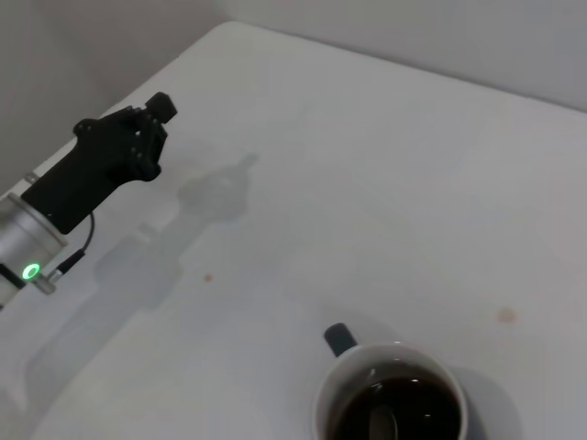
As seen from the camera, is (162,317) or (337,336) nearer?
(337,336)

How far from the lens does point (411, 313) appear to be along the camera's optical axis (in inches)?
16.02

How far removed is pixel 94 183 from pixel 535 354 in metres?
0.324

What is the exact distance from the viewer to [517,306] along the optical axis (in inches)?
15.23

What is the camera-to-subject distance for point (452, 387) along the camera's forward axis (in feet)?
1.062

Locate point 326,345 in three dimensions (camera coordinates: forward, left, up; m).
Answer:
(0.411, -0.019, -0.092)

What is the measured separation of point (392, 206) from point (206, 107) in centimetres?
29.1

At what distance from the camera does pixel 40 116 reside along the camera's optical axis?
1.424 m

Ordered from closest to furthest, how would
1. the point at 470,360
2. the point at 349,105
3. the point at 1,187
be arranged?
the point at 470,360 < the point at 349,105 < the point at 1,187

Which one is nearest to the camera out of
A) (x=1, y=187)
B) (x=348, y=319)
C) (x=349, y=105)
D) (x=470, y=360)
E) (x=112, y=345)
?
(x=470, y=360)

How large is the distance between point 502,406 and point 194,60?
1.886ft

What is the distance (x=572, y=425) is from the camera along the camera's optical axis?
329mm

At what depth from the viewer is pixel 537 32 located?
45.1cm

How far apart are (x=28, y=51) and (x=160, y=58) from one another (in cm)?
47.2

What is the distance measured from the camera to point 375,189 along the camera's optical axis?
0.496 meters

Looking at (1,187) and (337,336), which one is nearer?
(337,336)

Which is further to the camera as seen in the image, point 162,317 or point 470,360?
point 162,317

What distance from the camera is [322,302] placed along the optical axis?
1.427 feet

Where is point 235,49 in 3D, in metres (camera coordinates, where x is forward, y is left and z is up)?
(0.729, 0.084, 0.225)

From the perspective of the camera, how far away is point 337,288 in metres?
0.440

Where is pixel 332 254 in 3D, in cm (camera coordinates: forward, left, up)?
(46.3, -2.7, -2.8)

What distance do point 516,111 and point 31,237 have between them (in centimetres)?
41.4

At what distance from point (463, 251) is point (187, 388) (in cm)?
23.5
